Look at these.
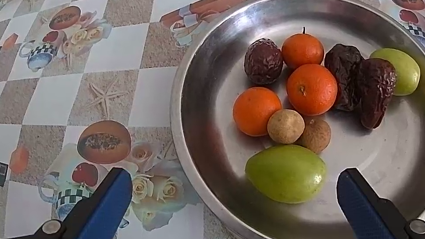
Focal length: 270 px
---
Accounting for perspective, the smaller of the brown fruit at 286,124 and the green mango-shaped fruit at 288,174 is the brown fruit.
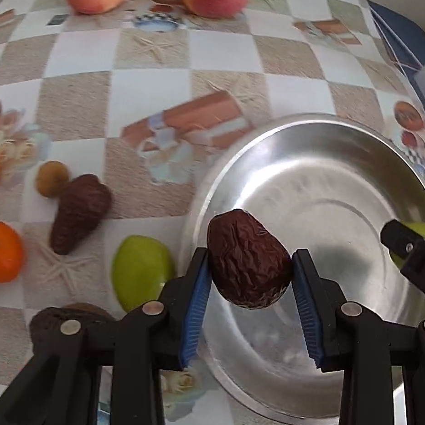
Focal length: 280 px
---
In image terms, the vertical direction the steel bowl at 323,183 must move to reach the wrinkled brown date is down.
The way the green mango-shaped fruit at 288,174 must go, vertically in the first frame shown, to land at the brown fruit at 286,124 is up.
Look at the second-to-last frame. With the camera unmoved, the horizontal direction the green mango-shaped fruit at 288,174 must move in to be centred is left.
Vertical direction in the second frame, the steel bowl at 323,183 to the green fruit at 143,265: down.
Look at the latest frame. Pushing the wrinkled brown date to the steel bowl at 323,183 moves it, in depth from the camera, farther
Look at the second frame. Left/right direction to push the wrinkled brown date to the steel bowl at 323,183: right.
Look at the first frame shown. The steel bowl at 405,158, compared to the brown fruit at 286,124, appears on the right side in the image.
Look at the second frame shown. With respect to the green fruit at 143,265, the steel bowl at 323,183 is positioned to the right in the frame.
